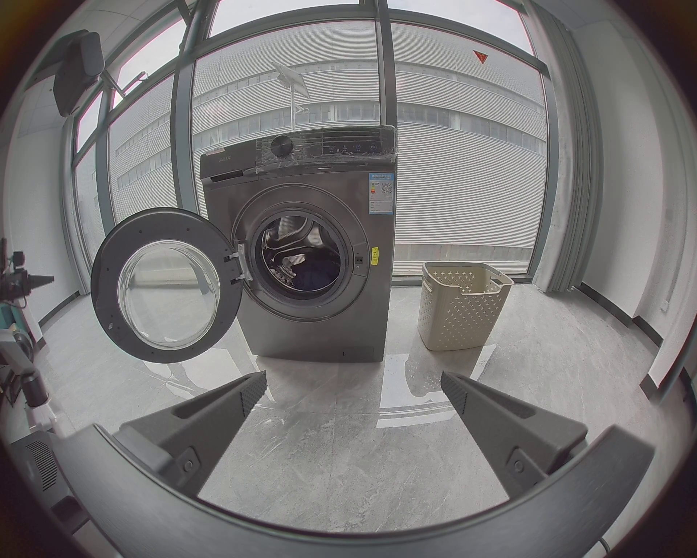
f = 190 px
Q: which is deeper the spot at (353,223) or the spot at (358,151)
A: The spot at (353,223).
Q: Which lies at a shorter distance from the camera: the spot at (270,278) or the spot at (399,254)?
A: The spot at (270,278).
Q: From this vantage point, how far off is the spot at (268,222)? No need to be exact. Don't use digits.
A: Five hundred twelve millimetres.
